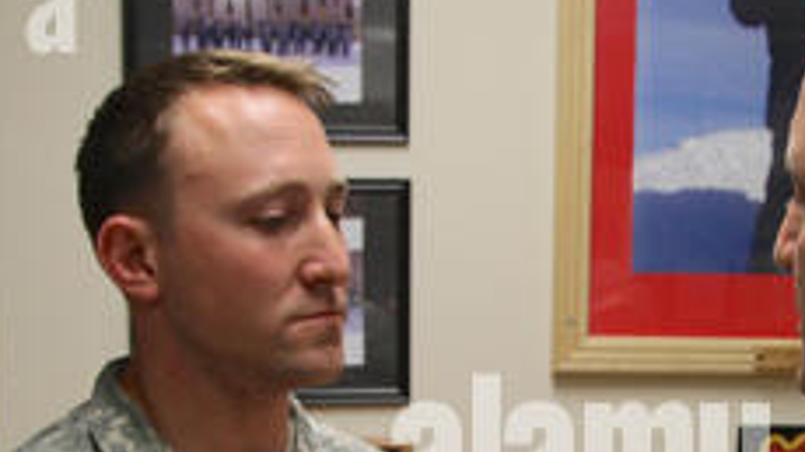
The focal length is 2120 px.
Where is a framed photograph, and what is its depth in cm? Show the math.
Position in the image: (376, 299)
Opposite edges: (365, 404), (386, 180)
Span in the image = √((386 − 365)² + (404 − 180)²) = 225 px
Actual span ≈ 20.6 cm
Depth = focal length × actual span ÷ span in the image = 2120 × 20.6 ÷ 225 = 194.1 cm
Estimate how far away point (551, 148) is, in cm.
194.6
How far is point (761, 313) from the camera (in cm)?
201.6
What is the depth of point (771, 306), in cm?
201.6
